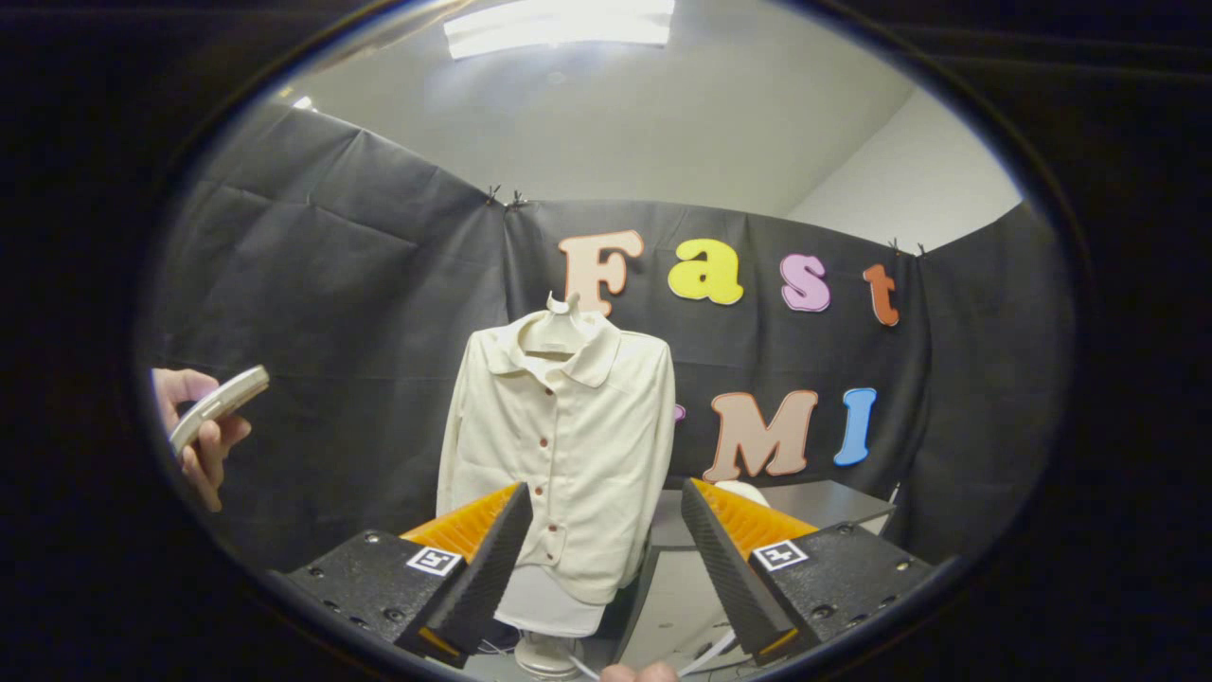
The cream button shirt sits 49 centimetres from the camera.
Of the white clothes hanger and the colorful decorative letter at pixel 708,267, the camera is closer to the white clothes hanger.
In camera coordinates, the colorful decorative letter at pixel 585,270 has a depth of 91 centimetres.
